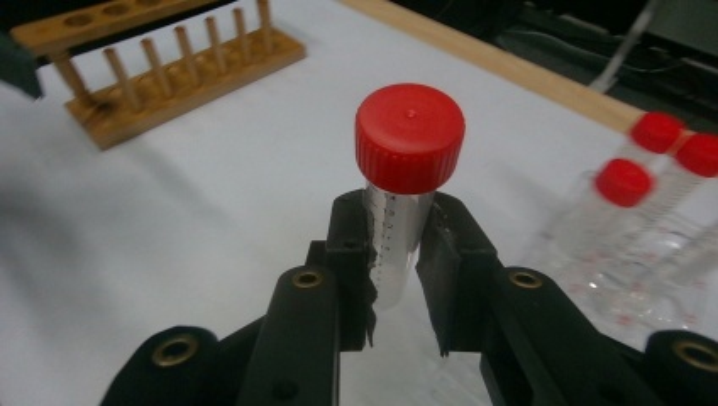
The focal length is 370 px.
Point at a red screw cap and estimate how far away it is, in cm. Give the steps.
Pixel: (696, 156)
Opposite edges: (696, 134), (696, 173)
Apparent size = 173 - 134 = 39 px
Actual size: about 1.9 cm
Distance from the camera = focal length * actual size / apparent size = 370 * 1.9 / 39 = 18.0 cm
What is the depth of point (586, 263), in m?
0.20
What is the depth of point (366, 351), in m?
0.23
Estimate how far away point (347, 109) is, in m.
0.38
